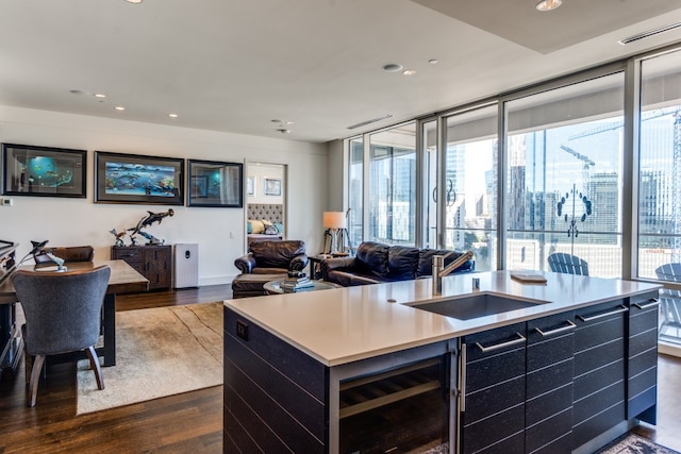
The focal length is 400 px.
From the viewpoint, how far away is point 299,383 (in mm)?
1321

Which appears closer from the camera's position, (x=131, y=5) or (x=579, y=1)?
(x=579, y=1)

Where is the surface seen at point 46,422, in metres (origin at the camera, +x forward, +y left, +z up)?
(2.47, 1.82, -1.21)

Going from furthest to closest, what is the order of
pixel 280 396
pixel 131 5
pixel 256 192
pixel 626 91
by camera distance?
pixel 256 192 → pixel 626 91 → pixel 131 5 → pixel 280 396

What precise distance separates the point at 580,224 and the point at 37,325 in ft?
16.7

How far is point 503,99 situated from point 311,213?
4688 millimetres

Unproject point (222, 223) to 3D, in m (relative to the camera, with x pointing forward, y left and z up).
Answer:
(7.67, 2.27, 0.06)

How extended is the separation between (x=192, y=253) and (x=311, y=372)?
253 inches

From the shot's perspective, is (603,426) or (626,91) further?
(626,91)

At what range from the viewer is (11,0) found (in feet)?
9.53

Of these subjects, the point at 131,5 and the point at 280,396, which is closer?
the point at 280,396

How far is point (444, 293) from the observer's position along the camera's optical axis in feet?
7.26

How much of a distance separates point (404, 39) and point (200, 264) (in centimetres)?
559

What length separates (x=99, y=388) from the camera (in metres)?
2.92

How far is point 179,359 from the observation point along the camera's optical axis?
352 centimetres

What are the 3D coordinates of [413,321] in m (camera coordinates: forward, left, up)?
(1.61, -0.29, -0.38)

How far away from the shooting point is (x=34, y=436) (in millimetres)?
2312

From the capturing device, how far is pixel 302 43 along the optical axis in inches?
141

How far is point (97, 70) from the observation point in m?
4.32

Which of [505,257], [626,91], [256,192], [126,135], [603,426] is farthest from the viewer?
[256,192]

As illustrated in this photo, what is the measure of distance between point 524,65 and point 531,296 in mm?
3026

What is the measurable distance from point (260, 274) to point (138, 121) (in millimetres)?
3536

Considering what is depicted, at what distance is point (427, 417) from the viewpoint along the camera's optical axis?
4.93 ft
